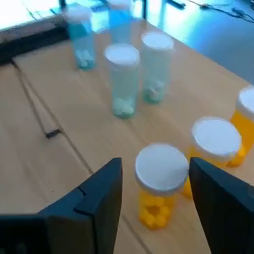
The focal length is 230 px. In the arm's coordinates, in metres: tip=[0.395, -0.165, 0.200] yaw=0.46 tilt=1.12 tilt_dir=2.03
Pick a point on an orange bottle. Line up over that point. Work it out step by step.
Orange bottle: pixel (161, 185)
Spot straight below the gripper: (160, 169)
Error right in the image ≈ 0.000 m
Error up in the image ≈ -0.008 m
Image right, in the arm's axes = (cos(yaw), sin(yaw)) = (cos(0.46), sin(0.46)) = (0.896, 0.444)
Image up, in the arm's axes = (-sin(yaw), cos(yaw)) = (-0.444, 0.896)
Move = error right · image right + error up · image up = 0.000 · (0.896, 0.444) + (-0.008) · (-0.444, 0.896) = (0.004, -0.007) m
New position = tip + move = (0.395, -0.165) + (0.004, -0.007) = (0.399, -0.172) m
Length of the move = √(0.004² + (-0.007)²) = 0.008 m
Lined up before moving (within 0.02 m)? 0.008 < 0.02, so yes
